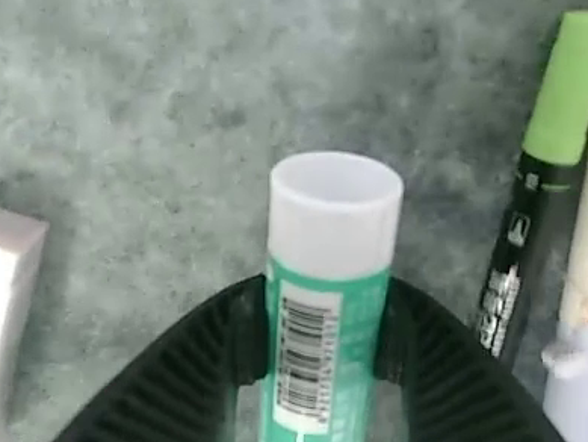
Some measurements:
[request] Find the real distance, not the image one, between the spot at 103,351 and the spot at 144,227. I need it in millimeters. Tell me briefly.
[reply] I get 33 millimetres.
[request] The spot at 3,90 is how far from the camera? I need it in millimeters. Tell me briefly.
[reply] Around 138 millimetres.
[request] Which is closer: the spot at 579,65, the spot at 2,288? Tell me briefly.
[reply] The spot at 579,65, by the look of it.
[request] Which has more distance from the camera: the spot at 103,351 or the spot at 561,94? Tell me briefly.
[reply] I'd go with the spot at 103,351.
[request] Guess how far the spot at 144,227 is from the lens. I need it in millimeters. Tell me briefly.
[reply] Roughly 147 millimetres.
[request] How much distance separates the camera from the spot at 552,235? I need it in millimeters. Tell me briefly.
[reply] 129 millimetres.
